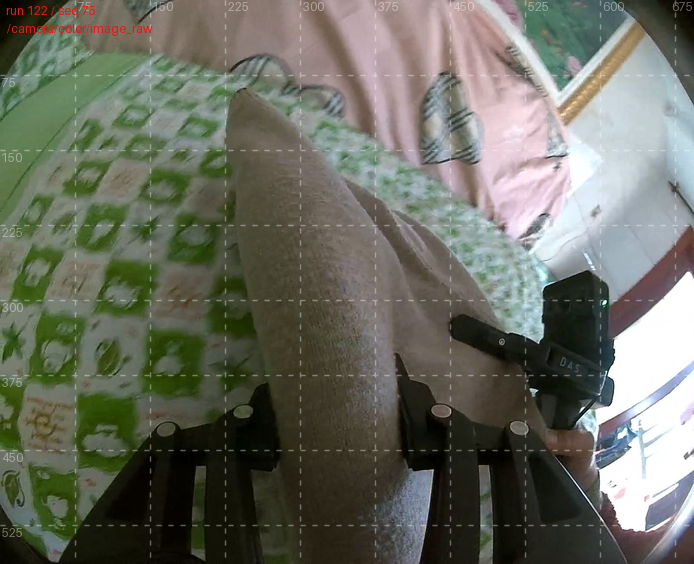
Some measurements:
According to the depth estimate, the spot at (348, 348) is 8.5 cm from the camera.
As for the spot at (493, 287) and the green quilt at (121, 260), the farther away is the spot at (493, 287).
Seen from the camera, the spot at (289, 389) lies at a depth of 8.1 cm.
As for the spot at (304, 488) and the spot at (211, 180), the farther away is the spot at (211, 180).
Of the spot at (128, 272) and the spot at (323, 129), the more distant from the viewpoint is the spot at (323, 129).
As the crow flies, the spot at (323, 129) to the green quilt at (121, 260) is 32.8 cm.
